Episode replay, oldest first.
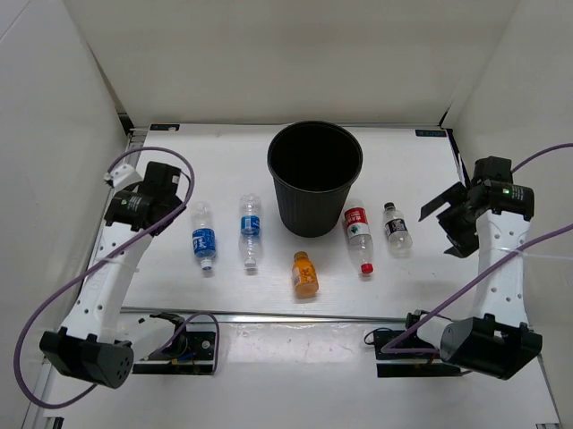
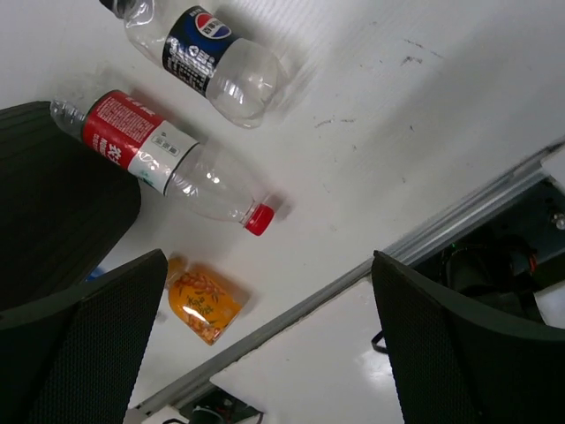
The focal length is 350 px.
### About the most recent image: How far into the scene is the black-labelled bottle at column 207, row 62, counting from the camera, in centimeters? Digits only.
25.0

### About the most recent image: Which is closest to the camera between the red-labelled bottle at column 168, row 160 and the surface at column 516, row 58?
surface at column 516, row 58

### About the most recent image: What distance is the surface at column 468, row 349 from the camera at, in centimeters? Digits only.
7.1

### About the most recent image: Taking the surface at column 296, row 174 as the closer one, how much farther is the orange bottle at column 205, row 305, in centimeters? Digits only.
7.9

